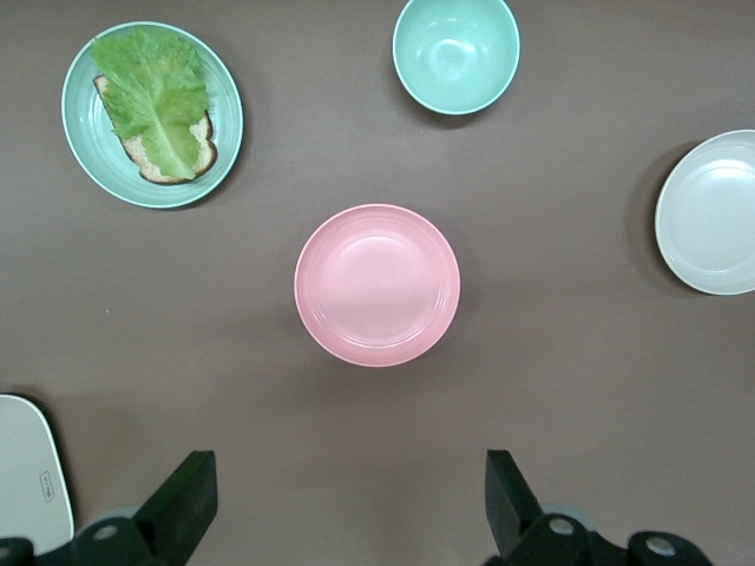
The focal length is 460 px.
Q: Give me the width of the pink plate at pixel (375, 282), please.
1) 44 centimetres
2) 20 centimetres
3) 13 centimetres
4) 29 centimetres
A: 2
